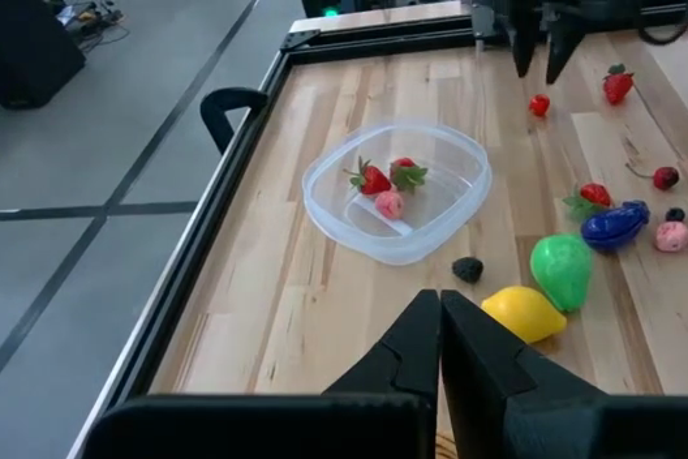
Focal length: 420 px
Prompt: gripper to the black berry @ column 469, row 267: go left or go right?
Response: Right.

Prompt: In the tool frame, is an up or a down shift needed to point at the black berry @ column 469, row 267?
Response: Down.

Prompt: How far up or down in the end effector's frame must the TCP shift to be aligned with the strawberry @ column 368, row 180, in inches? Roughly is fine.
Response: Down: 2 inches.

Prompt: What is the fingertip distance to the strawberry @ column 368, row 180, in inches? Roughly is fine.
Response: Approximately 15 inches.

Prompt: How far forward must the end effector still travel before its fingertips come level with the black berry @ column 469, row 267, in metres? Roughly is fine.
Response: Approximately 0.25 metres.

